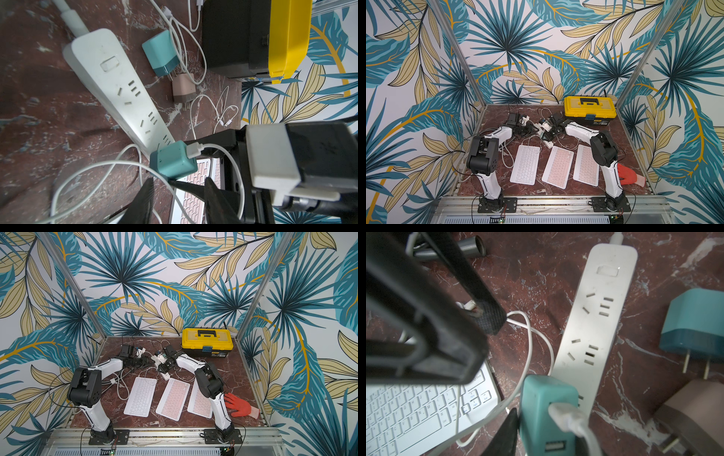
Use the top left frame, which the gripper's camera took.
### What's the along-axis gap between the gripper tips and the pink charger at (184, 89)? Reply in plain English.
Moving straight along its axis, the tool tip reaches the level of the pink charger at (184, 89) after 137 millimetres.

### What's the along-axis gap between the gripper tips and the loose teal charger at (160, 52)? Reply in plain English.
Moving straight along its axis, the tool tip reaches the level of the loose teal charger at (160, 52) after 113 millimetres.

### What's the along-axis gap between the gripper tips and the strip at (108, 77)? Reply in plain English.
Moving straight along its axis, the tool tip reaches the level of the strip at (108, 77) after 52 millimetres.

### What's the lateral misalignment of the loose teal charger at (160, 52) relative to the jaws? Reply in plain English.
The left/right displacement of the loose teal charger at (160, 52) relative to the tool tip is 23 millimetres left.

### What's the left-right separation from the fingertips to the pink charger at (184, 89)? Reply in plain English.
For the fingers to line up with the pink charger at (184, 89), the hand should shift 9 millimetres right.

